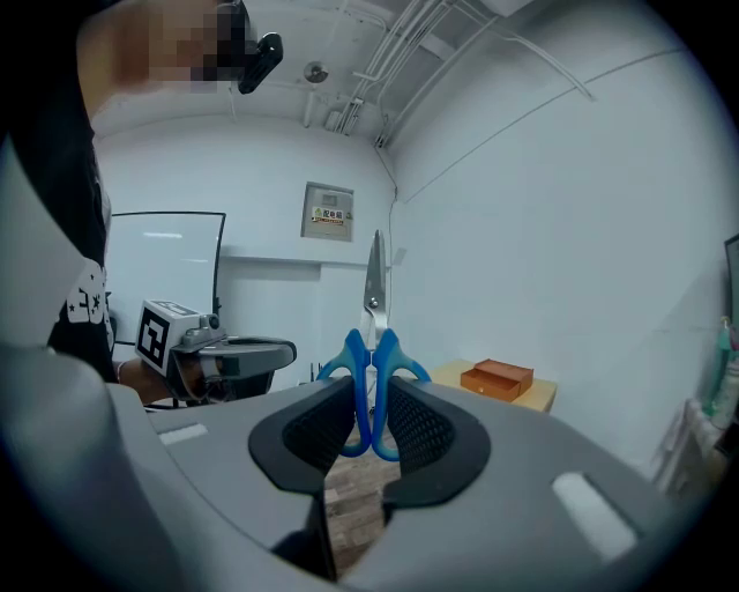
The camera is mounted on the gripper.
Prompt: how far is it the box seen at column 499, row 378 to the surface at column 525, row 311
Answer in cm.
Response: about 36 centimetres

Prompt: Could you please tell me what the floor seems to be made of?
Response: The floor appears to be made of wood or wood-look planks.

Prompt: How far away from the viewer does the surface at column 380, row 413 sit? Answer in cm.
Response: about 9 centimetres

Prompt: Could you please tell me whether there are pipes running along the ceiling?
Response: Yes, there are.

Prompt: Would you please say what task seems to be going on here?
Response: Holding up scissors with a gripper

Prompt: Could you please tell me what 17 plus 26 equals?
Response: 17 plus 26 equals 43.

